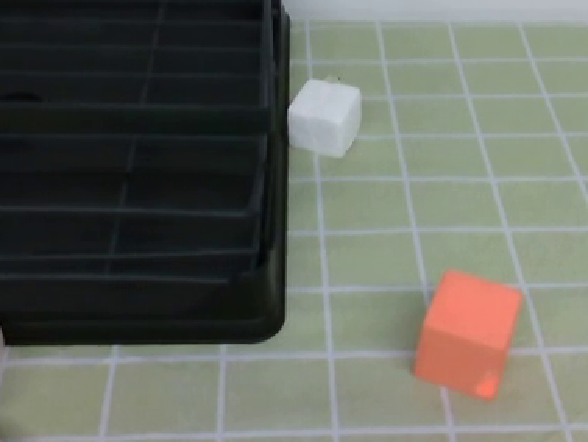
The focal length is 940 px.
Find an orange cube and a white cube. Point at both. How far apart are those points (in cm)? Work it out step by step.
Orange cube: pixel (468, 330), depth ≈ 38.5 cm
White cube: pixel (325, 116), depth ≈ 51.5 cm
Difference in the image plane ≈ 11.2 cm
Depth difference = 51.5 − 38.5 = 13.0 cm
Distance = √(difference in the image plane² + depth difference²) = √(11.2² + 13.0²) = 17.2 cm
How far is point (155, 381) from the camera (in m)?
0.409
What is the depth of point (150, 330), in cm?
42.0
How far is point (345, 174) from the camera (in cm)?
52.2
